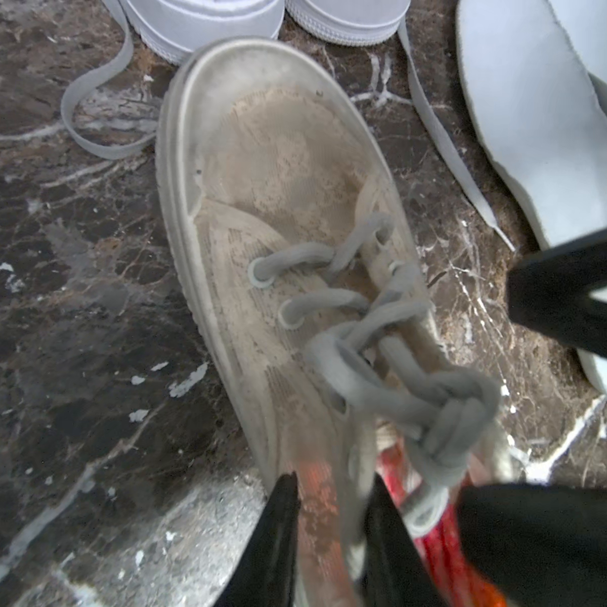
Q1. What's the forward offset of the beige shoe at pixel x=279, y=197 from the fingertips along the tool axis?
(A) 71 mm (B) 421 mm (C) 232 mm (D) 128 mm
A1. A

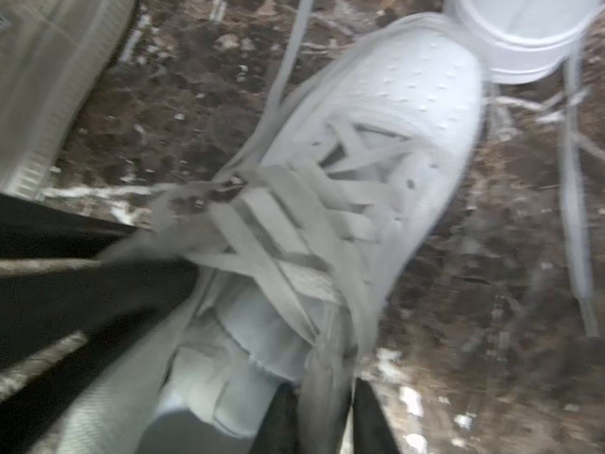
Q2. What's the forward offset of the shoe at pixel x=4, y=0 from the fingertips along the tool axis?
(A) 148 mm (B) 222 mm
A2. A

